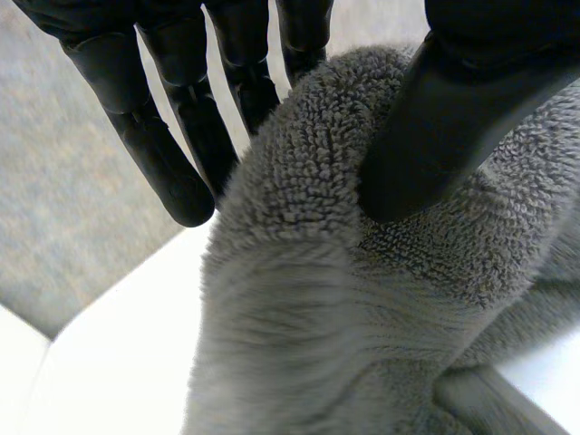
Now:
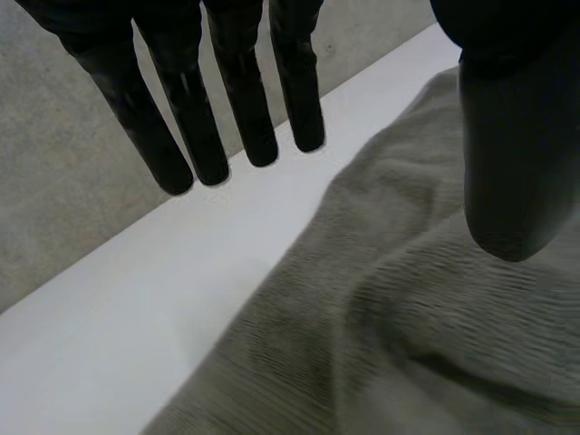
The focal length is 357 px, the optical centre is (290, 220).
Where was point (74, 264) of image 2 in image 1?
[127, 276]
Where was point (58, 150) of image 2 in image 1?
[106, 176]
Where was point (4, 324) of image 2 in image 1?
[72, 330]
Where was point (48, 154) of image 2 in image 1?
[98, 180]
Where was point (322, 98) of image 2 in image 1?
hidden
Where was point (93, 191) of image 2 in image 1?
[138, 210]
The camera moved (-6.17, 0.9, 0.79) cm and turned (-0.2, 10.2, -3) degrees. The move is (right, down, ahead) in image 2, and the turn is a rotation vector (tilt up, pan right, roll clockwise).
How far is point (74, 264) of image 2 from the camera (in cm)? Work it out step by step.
In image 1: (127, 276)
Lens distortion: small
Corrected for the turn = (127, 276) rotated by (0.2, -10.2, 3) degrees = (39, 269)
Parallax in x = 39 - 74 = -35 px
Pixels from centre = 39 - 290 = -251 px
Depth = (focal length * move right - pixels from centre * move ahead) / parallax = (357 * (-6.17) - (-251) * 0.79) / (-35) = (-2202.69 - (-198.29)) / (-35) = -2004.4 / (-35) = 57.3 cm
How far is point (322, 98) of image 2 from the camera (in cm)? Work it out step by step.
In image 1: hidden, so can't triangulate
Estimated depth ≈ 72.1 cm
